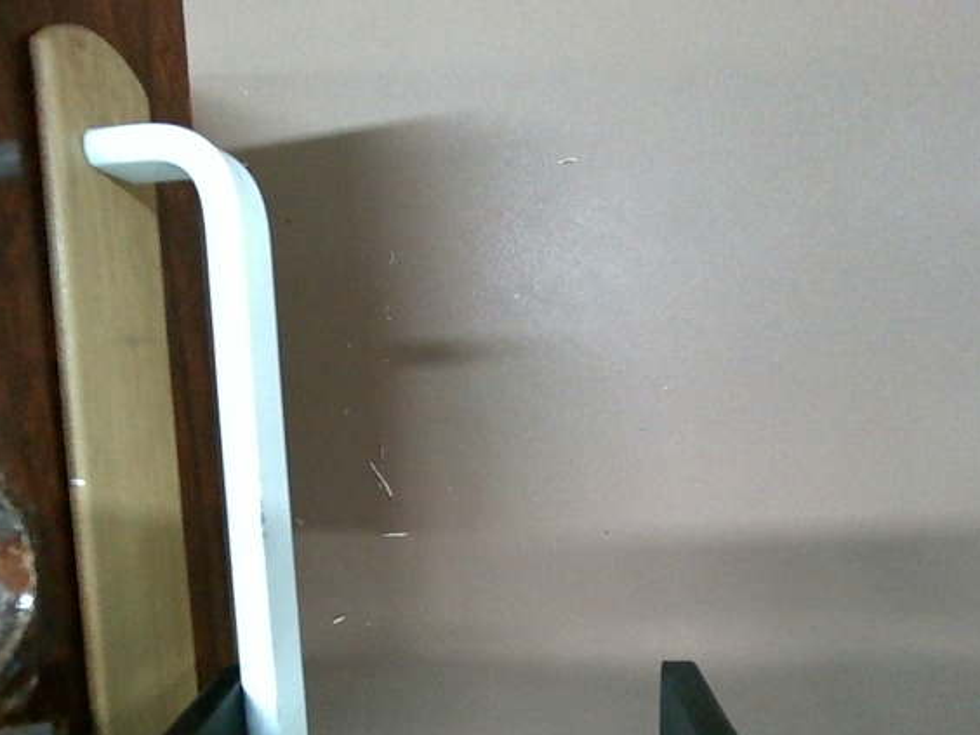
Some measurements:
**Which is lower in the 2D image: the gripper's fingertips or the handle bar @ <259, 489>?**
The gripper's fingertips.

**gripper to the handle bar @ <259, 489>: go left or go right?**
Left.

